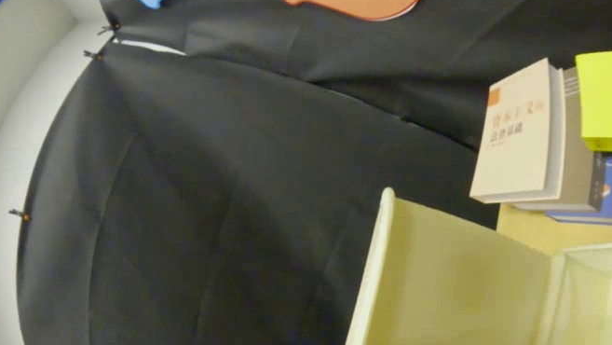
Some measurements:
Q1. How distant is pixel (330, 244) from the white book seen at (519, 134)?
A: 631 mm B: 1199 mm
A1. A

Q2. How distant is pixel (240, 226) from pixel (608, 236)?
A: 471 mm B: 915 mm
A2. B

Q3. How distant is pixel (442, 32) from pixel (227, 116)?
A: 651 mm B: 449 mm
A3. A

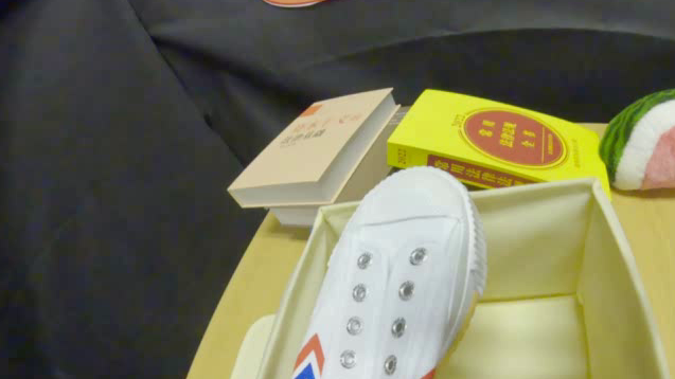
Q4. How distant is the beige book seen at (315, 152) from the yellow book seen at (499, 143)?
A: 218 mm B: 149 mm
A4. A

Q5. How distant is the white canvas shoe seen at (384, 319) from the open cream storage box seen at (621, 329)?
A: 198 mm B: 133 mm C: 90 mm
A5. B

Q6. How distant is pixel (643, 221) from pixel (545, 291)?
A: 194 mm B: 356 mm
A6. A

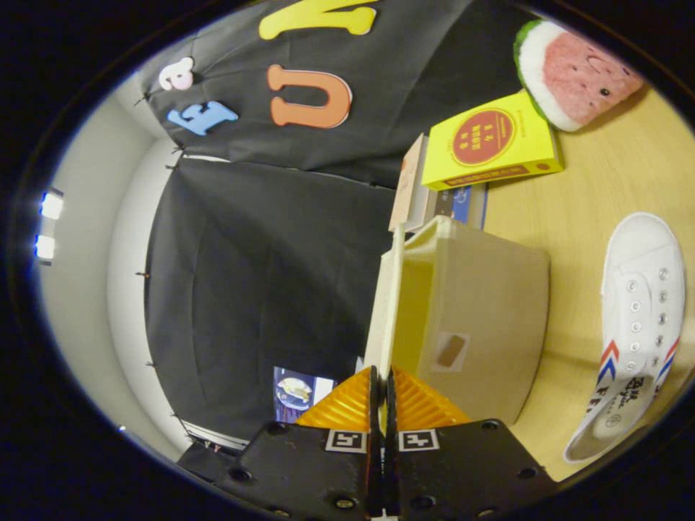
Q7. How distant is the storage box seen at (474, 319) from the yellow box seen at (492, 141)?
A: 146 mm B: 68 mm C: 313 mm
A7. C

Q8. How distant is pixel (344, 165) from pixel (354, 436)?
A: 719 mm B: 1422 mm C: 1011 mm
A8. C

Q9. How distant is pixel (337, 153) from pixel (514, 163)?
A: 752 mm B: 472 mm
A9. A

